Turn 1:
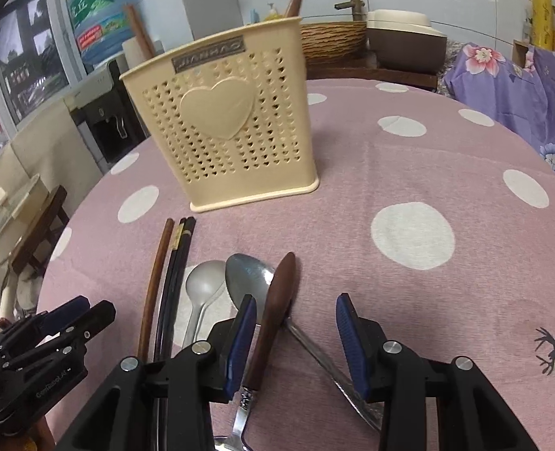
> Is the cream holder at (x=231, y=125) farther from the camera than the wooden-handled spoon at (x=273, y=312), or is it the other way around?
the cream holder
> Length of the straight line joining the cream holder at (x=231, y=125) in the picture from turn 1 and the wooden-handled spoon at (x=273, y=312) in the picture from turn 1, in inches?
5.5 in
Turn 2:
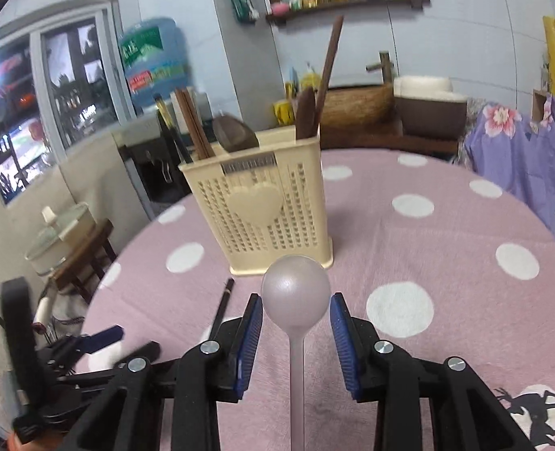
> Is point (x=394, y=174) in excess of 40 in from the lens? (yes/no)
no
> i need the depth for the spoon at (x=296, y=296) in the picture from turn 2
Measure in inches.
5.0 in
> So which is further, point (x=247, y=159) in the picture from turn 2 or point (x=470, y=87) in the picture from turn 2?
point (x=470, y=87) in the picture from turn 2
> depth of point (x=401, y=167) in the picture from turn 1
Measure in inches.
9.1 in
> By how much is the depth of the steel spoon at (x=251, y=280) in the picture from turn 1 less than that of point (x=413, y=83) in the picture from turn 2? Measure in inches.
14.4 in
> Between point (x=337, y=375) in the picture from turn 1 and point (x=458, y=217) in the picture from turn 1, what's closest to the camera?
point (x=337, y=375) in the picture from turn 1
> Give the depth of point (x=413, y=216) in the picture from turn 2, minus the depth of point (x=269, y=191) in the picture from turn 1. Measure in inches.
3.9 in
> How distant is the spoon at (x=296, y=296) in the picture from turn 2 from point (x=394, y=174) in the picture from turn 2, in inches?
16.5 in
